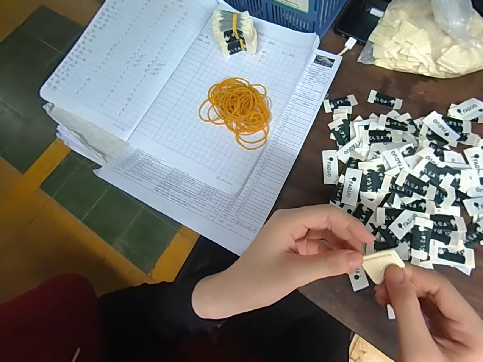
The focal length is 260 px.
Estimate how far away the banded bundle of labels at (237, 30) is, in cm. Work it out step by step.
Endpoints: (227, 10), (227, 57)
Real span: about 6.5 cm
Span in the image = 57 - 10 = 47 px
Distance = focal length * real span / span in the image = 260 * 6.5 / 47 = 36.0 cm
